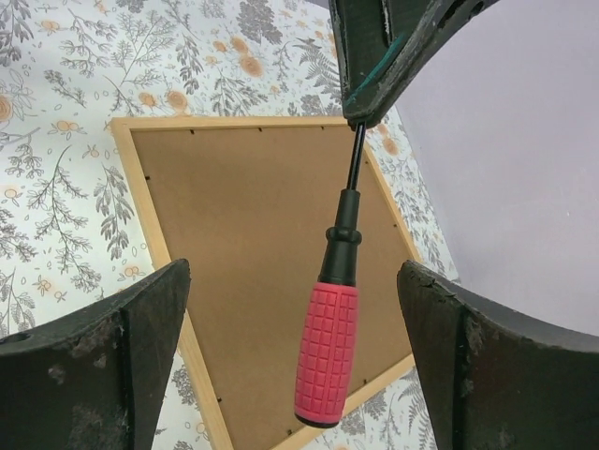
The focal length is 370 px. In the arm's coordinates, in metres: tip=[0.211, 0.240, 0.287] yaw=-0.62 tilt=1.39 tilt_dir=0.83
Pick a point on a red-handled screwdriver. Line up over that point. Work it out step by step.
Red-handled screwdriver: pixel (325, 363)
Going straight down, the gripper lands at: (143, 354)
Offset right in the image ≈ 0.013 m
Offset up in the image ≈ -0.036 m
Image right, in the arm's axes = (cos(yaw), sin(yaw)) = (cos(-0.62), sin(-0.62)) = (0.814, -0.581)
Image up, in the arm's axes = (-sin(yaw), cos(yaw)) = (0.581, 0.814)
Move = offset right × image right + offset up × image up = 0.013 × (0.814, -0.581) + (-0.036) × (0.581, 0.814) = (-0.010, -0.037) m
New position = tip + move = (0.211, 0.240) + (-0.010, -0.037) = (0.201, 0.203) m
Distance to move = √((-0.010)² + (-0.037)²) = 0.038 m
Lined up before the move (within 0.02 m)? 0.038 ≥ 0.02, so no
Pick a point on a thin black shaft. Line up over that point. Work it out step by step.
Thin black shaft: pixel (360, 128)
Going straight down, the gripper lands at: (143, 354)
Offset right in the image ≈ 0.021 m
Offset up in the image ≈ 0.064 m
Image right, in the arm's axes = (cos(yaw), sin(yaw)) = (cos(-0.62), sin(-0.62)) = (0.814, -0.581)
Image up, in the arm's axes = (-sin(yaw), cos(yaw)) = (0.581, 0.814)
Move = offset right × image right + offset up × image up = 0.021 × (0.814, -0.581) + 0.064 × (0.581, 0.814) = (0.054, 0.040) m
New position = tip + move = (0.211, 0.240) + (0.054, 0.040) = (0.265, 0.280) m
Distance to move = √(0.054² + 0.040²) = 0.067 m
Lined up before the move (within 0.02 m)? 0.067 ≥ 0.02, so no
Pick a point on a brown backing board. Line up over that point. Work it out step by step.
Brown backing board: pixel (244, 197)
Going straight down, the gripper lands at: (143, 354)
Offset right in the image ≈ 0.091 m
Offset up in the image ≈ 0.200 m
Image right, in the arm's axes = (cos(yaw), sin(yaw)) = (cos(-0.62), sin(-0.62)) = (0.814, -0.581)
Image up, in the arm's axes = (-sin(yaw), cos(yaw)) = (0.581, 0.814)
Move = offset right × image right + offset up × image up = 0.091 × (0.814, -0.581) + 0.200 × (0.581, 0.814) = (0.190, 0.110) m
New position = tip + move = (0.211, 0.240) + (0.190, 0.110) = (0.401, 0.350) m
Distance to move = √(0.190² + 0.110²) = 0.220 m
Lined up before the move (within 0.02 m)? 0.220 ≥ 0.02, so no
